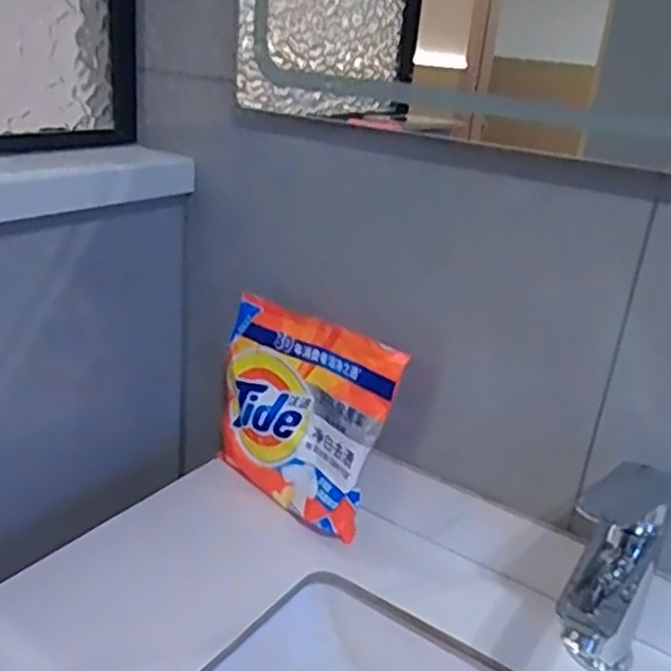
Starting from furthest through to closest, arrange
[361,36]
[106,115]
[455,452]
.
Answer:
[361,36], [106,115], [455,452]

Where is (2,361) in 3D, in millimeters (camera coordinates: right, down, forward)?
(-298, 23, 637)

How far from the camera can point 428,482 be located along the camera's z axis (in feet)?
2.145

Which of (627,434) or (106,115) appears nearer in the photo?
(627,434)

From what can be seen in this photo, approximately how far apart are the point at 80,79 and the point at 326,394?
15.09 inches

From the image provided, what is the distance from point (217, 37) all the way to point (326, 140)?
218 millimetres

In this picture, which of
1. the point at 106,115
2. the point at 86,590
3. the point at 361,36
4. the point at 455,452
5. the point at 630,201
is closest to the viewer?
the point at 630,201

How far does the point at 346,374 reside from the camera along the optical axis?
0.633 m

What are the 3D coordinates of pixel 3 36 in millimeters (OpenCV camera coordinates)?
(-294, -265, 633)

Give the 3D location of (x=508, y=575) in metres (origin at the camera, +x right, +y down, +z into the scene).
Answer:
(0.146, 0.203, 0.612)

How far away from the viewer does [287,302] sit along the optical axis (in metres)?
0.726

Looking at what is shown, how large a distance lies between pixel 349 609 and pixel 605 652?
8.01 inches

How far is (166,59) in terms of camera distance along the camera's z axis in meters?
0.745

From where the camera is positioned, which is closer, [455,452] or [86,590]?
[86,590]

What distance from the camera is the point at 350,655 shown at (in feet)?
2.006

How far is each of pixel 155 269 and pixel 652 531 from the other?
1.641 feet

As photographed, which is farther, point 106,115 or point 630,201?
point 106,115

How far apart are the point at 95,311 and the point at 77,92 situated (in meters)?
0.213

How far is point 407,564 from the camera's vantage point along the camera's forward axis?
631 mm

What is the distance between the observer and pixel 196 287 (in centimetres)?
75.4

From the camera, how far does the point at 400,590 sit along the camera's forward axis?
1.996 feet

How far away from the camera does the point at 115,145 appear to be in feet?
2.378

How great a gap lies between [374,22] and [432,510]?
0.756 meters
